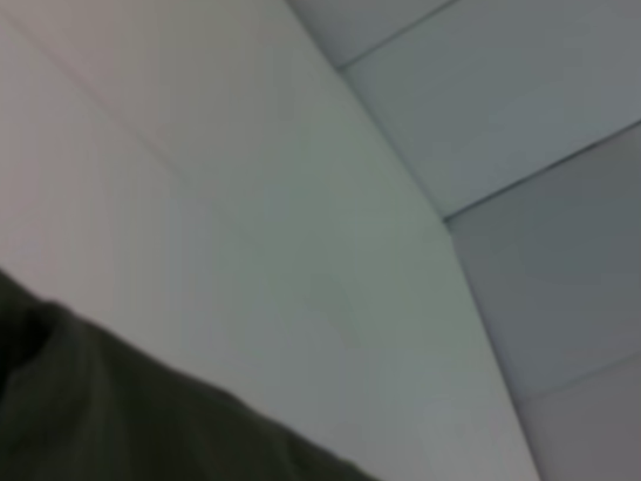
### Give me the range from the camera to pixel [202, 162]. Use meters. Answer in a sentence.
It's 0.445 metres away.

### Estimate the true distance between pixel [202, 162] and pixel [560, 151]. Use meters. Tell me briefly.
Looks like 0.930 metres.

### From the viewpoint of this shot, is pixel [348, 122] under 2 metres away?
yes

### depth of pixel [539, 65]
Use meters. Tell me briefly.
About 1.109 metres from the camera.

